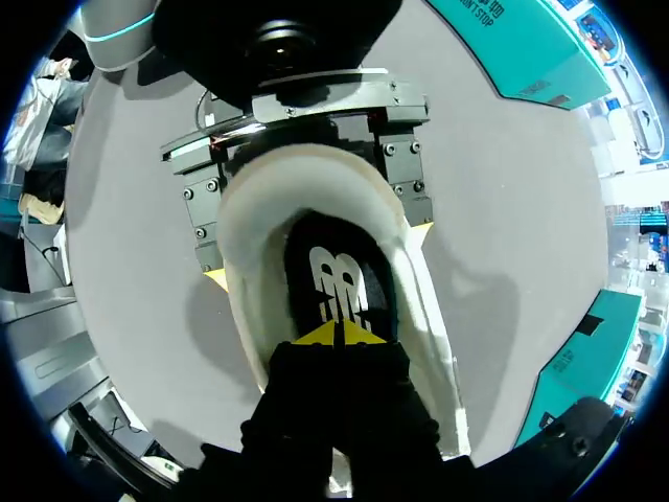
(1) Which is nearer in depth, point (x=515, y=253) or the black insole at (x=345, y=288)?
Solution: black insole at (x=345, y=288)
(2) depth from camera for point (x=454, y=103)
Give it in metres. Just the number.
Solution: 0.165
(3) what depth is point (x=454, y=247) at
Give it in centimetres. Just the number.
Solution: 16.7
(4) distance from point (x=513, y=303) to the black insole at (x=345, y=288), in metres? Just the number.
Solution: 0.196
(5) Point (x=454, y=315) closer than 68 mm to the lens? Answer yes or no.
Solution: no
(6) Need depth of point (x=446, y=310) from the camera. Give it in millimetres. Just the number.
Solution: 168
